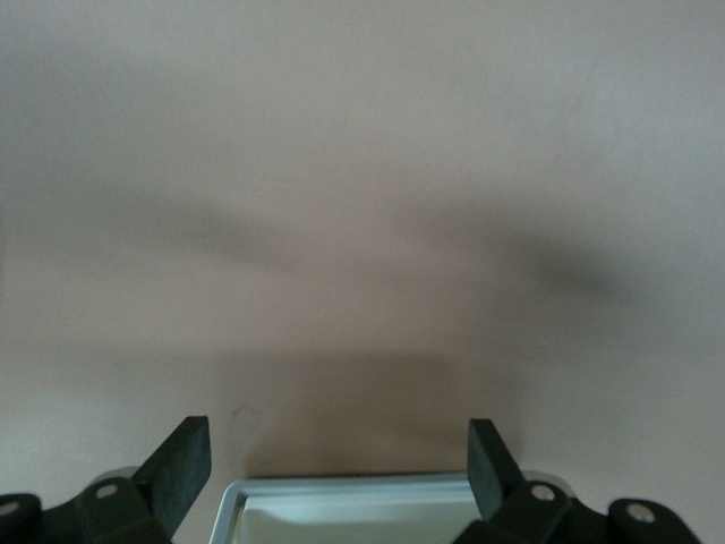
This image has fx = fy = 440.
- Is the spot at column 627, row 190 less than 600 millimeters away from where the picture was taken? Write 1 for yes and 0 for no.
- 1
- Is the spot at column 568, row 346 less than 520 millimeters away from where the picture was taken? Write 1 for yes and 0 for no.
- 1
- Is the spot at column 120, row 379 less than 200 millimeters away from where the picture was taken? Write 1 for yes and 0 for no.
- 0
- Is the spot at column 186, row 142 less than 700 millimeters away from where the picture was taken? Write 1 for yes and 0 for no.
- 1
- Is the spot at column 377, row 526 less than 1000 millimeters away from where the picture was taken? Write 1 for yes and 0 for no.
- 1
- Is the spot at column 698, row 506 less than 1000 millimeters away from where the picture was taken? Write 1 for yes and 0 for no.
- 1
